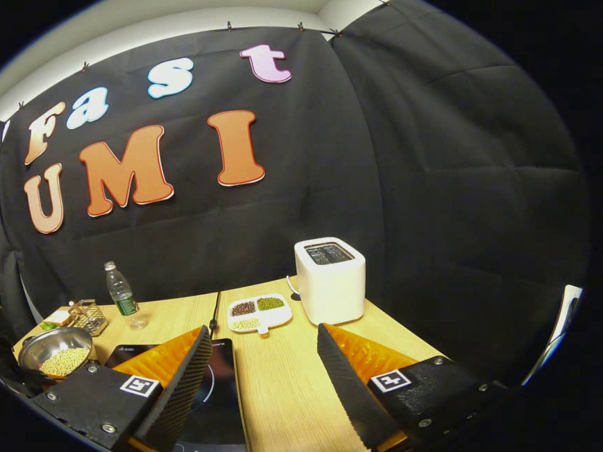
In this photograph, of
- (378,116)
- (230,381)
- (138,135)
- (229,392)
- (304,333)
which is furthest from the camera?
(378,116)

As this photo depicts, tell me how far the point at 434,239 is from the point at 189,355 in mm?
856

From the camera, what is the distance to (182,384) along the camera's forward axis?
6.6 centimetres

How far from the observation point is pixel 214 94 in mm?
662

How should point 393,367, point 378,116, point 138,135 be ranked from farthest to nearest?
point 378,116 → point 138,135 → point 393,367

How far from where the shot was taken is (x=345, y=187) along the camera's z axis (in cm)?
90.4

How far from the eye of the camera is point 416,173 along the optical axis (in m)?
0.748

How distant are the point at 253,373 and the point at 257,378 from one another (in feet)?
0.061

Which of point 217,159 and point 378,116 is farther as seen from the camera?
point 378,116

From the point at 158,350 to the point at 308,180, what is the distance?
82.2 centimetres

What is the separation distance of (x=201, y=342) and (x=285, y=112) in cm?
89.1

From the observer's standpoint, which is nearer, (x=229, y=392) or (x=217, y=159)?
(x=229, y=392)

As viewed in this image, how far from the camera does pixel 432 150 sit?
656mm

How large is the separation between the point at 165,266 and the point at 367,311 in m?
0.722

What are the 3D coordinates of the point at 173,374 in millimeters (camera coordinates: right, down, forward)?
(-55, 80, 68)

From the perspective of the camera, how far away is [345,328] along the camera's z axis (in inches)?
17.22

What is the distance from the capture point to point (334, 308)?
43.2cm

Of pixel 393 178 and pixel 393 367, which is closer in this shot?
pixel 393 367

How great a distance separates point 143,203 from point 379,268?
1.067 meters

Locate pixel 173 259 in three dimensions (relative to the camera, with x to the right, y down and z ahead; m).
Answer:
(-0.479, 0.145, 0.725)

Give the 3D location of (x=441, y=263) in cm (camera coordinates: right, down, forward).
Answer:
(53.9, 14.7, 70.4)

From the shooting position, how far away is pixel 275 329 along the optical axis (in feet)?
1.514

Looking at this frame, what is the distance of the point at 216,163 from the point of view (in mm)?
724
